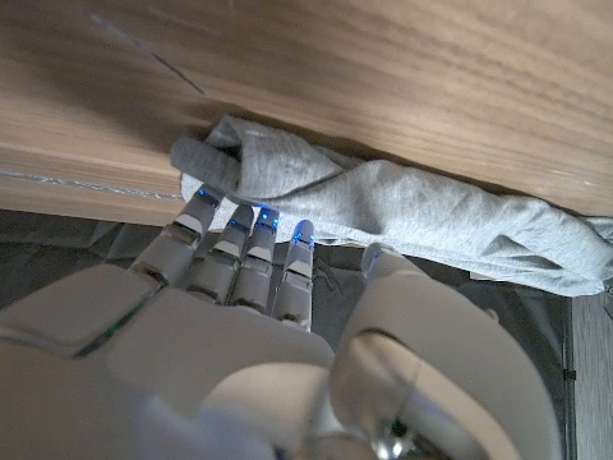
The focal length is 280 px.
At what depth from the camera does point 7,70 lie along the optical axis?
8.8cm

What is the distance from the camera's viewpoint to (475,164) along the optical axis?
158 mm

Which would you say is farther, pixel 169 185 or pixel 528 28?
pixel 169 185

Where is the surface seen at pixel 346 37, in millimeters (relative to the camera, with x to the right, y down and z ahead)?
(10, -46, 77)

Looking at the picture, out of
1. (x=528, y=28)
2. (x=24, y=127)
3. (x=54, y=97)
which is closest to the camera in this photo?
(x=528, y=28)

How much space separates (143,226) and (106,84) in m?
0.433

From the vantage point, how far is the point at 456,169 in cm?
16.5

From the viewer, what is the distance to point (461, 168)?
163 millimetres

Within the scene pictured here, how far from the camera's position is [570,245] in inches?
9.78

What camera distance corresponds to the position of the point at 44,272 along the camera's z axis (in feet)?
1.317

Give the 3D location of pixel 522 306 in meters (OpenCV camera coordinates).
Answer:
(0.591, 0.196, 0.861)

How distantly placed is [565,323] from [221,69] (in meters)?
1.167

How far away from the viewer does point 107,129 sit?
12.9 cm

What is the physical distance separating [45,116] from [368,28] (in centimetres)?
14.2

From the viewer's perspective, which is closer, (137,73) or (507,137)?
(137,73)

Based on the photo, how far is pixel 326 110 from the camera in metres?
0.110

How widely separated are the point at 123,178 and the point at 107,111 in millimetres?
113

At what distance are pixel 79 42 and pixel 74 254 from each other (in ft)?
1.560

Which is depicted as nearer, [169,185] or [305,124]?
[305,124]

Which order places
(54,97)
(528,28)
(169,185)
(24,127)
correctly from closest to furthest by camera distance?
(528,28), (54,97), (24,127), (169,185)

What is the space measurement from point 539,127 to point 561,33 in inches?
2.08

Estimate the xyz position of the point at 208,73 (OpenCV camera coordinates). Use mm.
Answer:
(-32, -47, 89)

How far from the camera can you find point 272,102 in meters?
0.105
